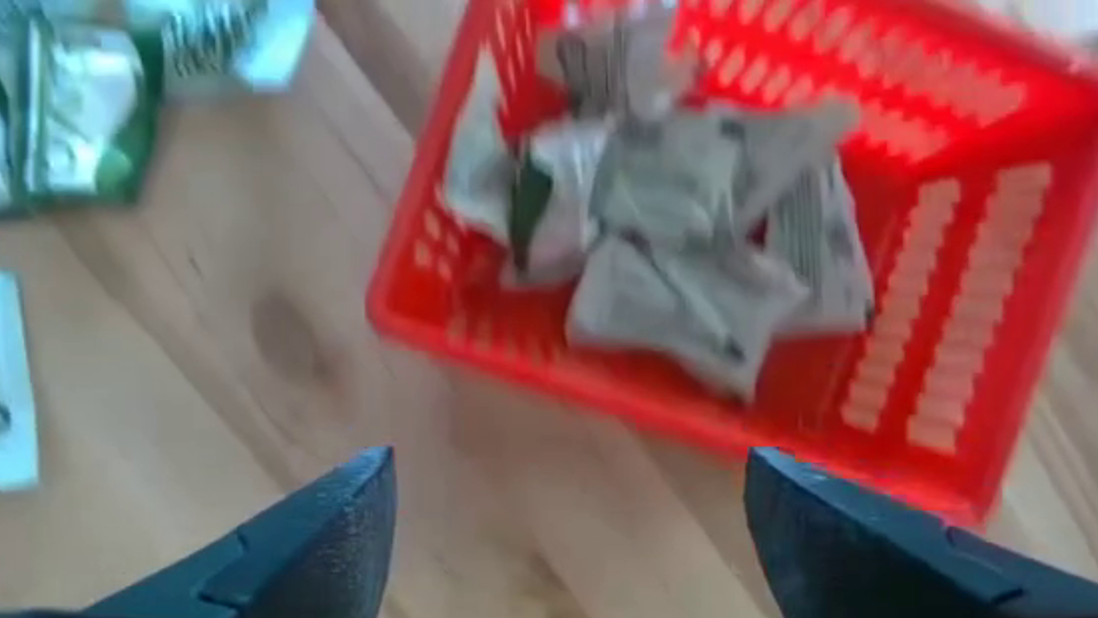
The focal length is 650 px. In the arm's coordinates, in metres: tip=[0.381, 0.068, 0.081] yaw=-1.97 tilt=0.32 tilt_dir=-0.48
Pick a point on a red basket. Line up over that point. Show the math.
Red basket: pixel (983, 148)
Spot straight below the gripper: (545, 410)
Gap right in the image ≈ 0.120 m
Gap up in the image ≈ 0.076 m
Image right, in the arm's axes = (cos(yaw), sin(yaw)) = (cos(-1.97), sin(-1.97)) = (-0.389, -0.921)
Image up, in the arm's axes = (-sin(yaw), cos(yaw)) = (0.921, -0.389)
Move = gap right × image right + gap up × image up = 0.120 × (-0.389, -0.921) + 0.076 × (0.921, -0.389) = (0.023, -0.140) m
Target = tip + move = (0.381, 0.068) + (0.023, -0.140) = (0.404, -0.072) m
Distance to move = √(0.023² + (-0.140)²) = 0.142 m
Lined up before moving (within 0.02 m)? 0.142 ≥ 0.02, so no
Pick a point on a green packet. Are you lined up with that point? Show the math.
Green packet: pixel (90, 66)
Spot straight below the gripper: (545, 410)
Gap right in the image ≈ -0.129 m
Gap up in the image ≈ 0.099 m
Image right, in the arm's axes = (cos(yaw), sin(yaw)) = (cos(-1.97), sin(-1.97)) = (-0.389, -0.921)
Image up, in the arm's axes = (-sin(yaw), cos(yaw)) = (0.921, -0.389)
Move = gap right × image right + gap up × image up = -0.129 × (-0.389, -0.921) + 0.099 × (0.921, -0.389) = (0.141, 0.080) m
Target = tip + move = (0.381, 0.068) + (0.141, 0.080) = (0.522, 0.148) m
Distance to move = √(0.141² + 0.080²) = 0.162 m
Lined up (within 0.02 m)? 0.162 ≥ 0.02, so no
